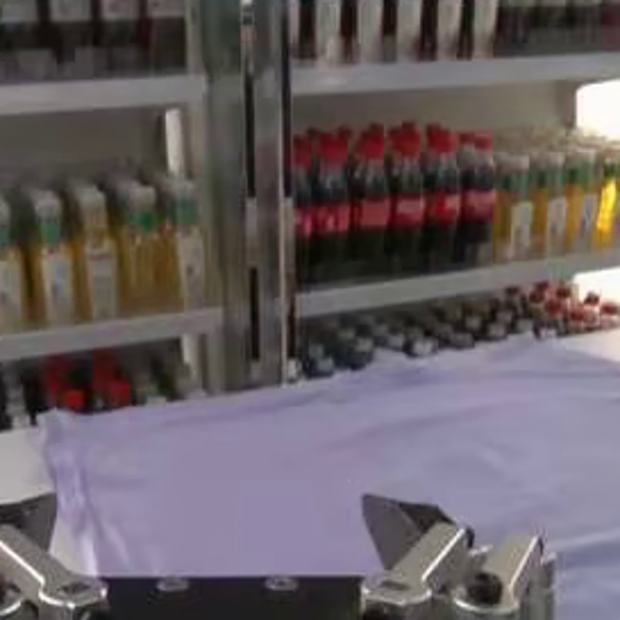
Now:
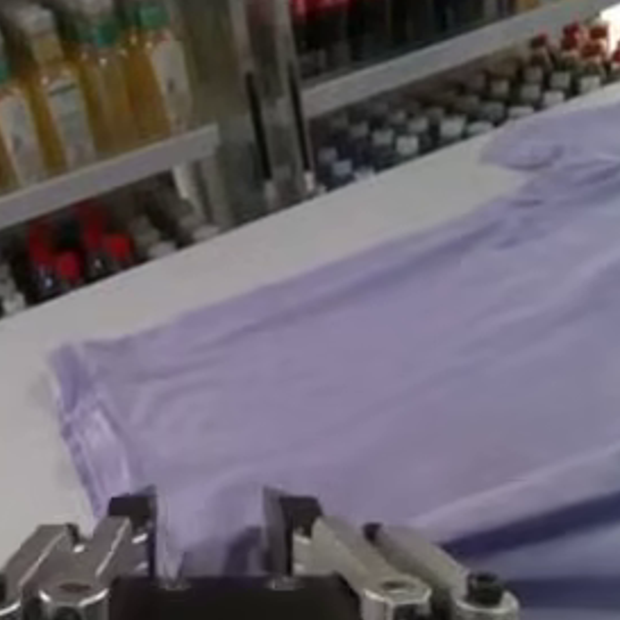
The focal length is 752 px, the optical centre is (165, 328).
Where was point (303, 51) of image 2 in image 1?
[304, 263]
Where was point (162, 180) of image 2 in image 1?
[170, 344]
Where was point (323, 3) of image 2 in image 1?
[326, 228]
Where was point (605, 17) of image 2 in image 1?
[574, 280]
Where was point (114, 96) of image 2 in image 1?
[142, 269]
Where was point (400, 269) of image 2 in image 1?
[310, 447]
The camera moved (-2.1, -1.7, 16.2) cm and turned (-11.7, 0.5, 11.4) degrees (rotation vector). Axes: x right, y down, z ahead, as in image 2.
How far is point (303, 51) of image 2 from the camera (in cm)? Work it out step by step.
In image 1: (304, 263)
Lens distortion: small
Without the rotation = (304, 263) rotated by (11.7, -0.5, -11.4) degrees = (271, 77)
Disparity in x = 271 - 303 = -32 px
Pixels from centre = 271 - 165 = 106 px
Depth = (focal length · move right - pixels from centre · move ahead) / disparity = (752 · (-2.1) - 106 · 16.2) / (-32) = (-1579.2 - 1717.2) / (-32) = -3296.4 / (-32) = 103.0 cm
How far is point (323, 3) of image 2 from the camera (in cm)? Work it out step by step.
In image 1: (326, 228)
Lens distortion: small
Without the rotation = (326, 228) rotated by (11.7, -0.5, -11.4) degrees = (288, 35)
Disparity in x = 288 - 323 = -35 px
Pixels from centre = 288 - 165 = 123 px
Depth = (focal length · move right - pixels from centre · move ahead) / disparity = (752 · (-2.1) - 123 · 16.2) / (-35) = (-1579.2 - 1992.6) / (-35) = -3571.8 / (-35) = 102.1 cm
